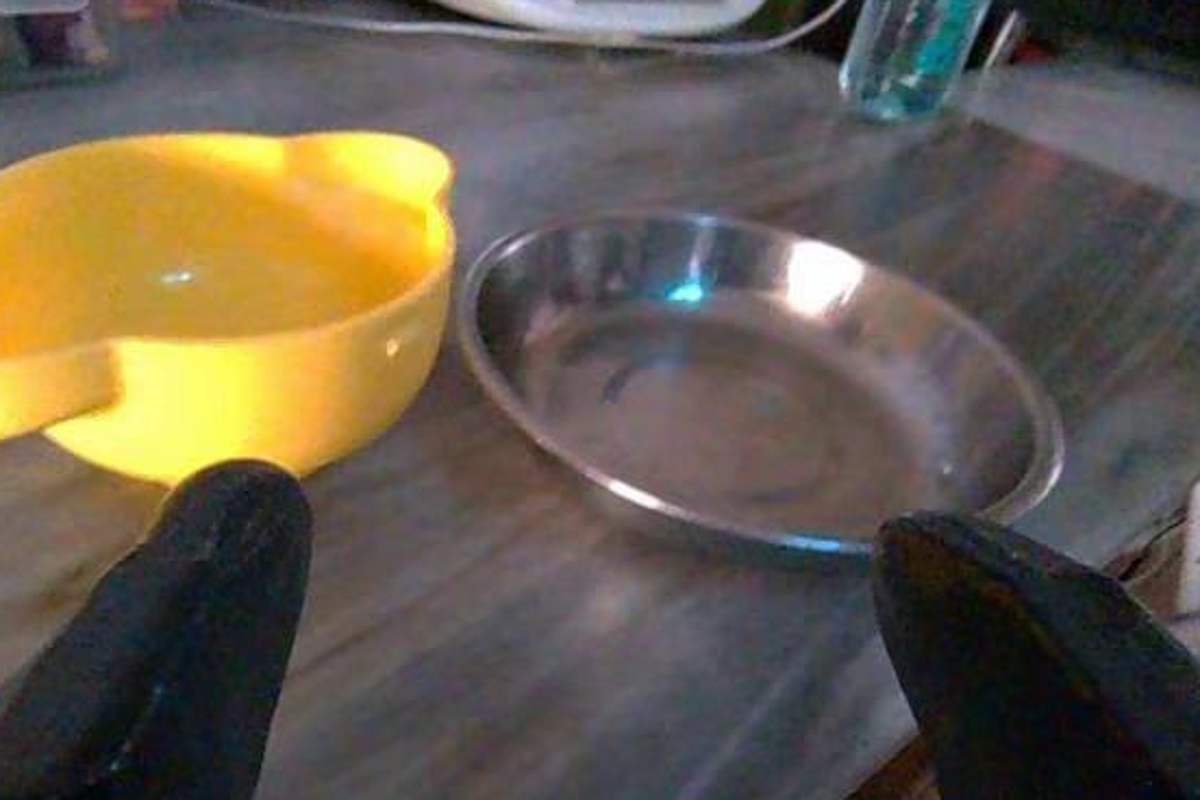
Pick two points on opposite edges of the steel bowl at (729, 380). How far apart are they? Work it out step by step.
Physical size: about 16.0 cm
Opposite edges: (460, 310), (1059, 467)
Size in the image = sqrt((1059 - 460)^2 + (467 - 310)^2) = 619 px
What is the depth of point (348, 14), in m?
0.51
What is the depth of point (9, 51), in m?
0.36
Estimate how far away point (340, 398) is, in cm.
18.2
